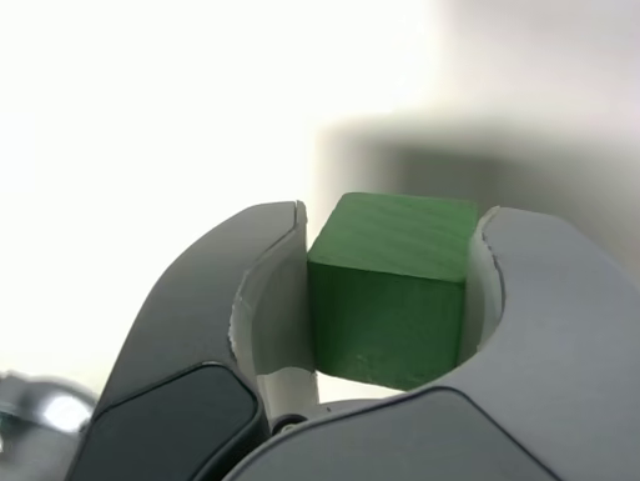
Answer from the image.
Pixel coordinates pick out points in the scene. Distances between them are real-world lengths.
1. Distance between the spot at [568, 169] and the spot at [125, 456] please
~19.3 centimetres
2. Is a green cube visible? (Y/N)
Y.
